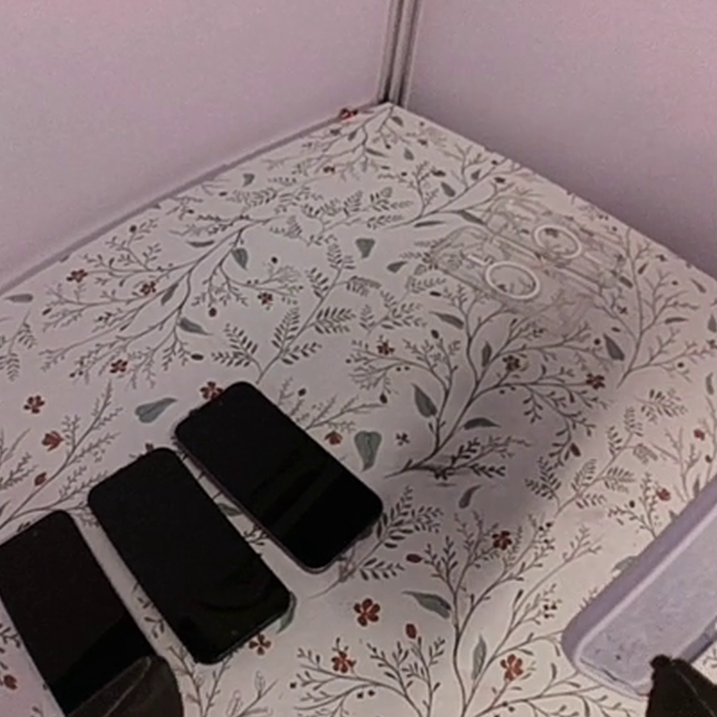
In the camera view, which side of the black-screened phone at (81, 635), right or left, faces toward the gripper?
[a] right
[b] left

a

Which way should the camera pan to bring the black-screened phone to the middle of the frame: right or left?
[a] right
[b] left

b

If this photo were printed on thin paper and viewed from the back against a light, which side would the floral table cover at (531, 447) be on, left or right?
[a] right
[b] left

b

